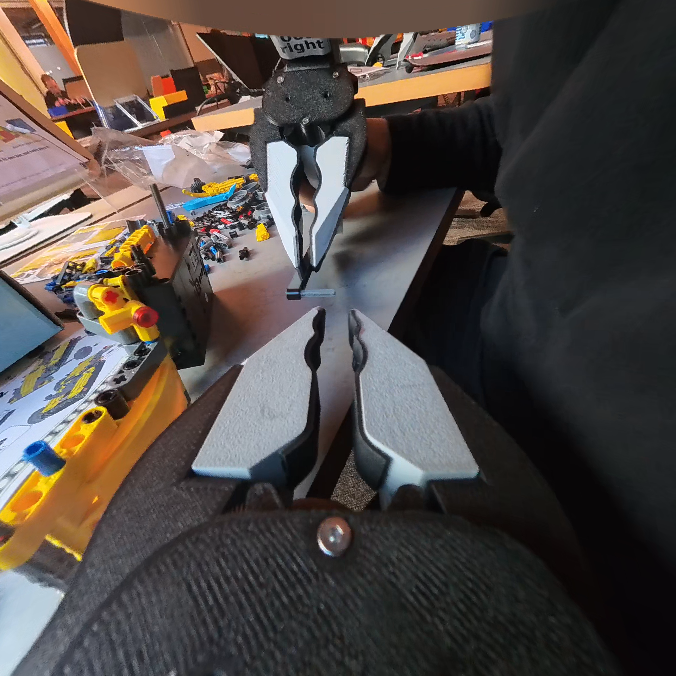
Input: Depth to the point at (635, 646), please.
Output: 10.5 cm
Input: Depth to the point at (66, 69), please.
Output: 448.9 cm
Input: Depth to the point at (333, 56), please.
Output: 21.8 cm
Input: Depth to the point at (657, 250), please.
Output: 9.1 cm
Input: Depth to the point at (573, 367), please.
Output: 12.1 cm
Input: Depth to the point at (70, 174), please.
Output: 47.3 cm
